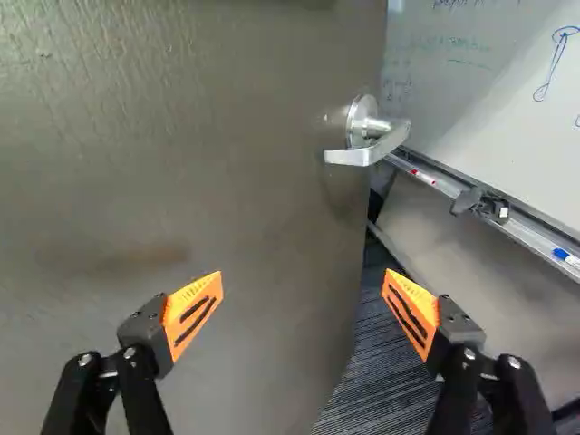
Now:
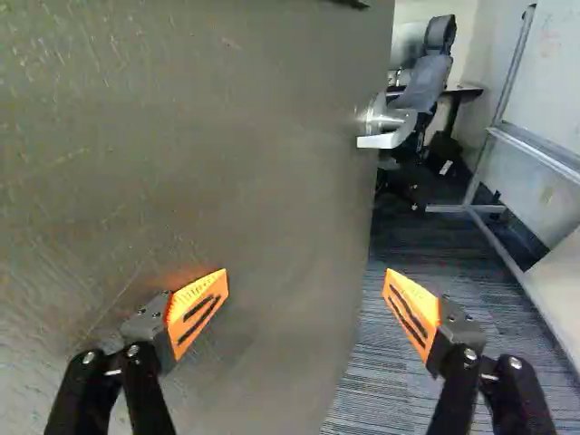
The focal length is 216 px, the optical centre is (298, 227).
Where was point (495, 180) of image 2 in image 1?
hidden
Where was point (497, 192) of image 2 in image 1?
hidden
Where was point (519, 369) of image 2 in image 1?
on the gripper
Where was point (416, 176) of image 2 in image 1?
hidden
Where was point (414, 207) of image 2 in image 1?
hidden
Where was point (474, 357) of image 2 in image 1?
on the gripper
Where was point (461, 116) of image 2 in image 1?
hidden
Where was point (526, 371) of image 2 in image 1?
on the gripper
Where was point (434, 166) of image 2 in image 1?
hidden
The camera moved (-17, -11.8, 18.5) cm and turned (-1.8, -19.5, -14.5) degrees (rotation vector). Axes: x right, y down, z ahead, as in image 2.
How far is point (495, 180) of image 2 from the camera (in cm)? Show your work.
In image 1: hidden, so can't triangulate
Depth ≈ 170.0 cm
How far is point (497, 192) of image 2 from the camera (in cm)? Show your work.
In image 1: hidden, so can't triangulate
Depth ≈ 168.1 cm
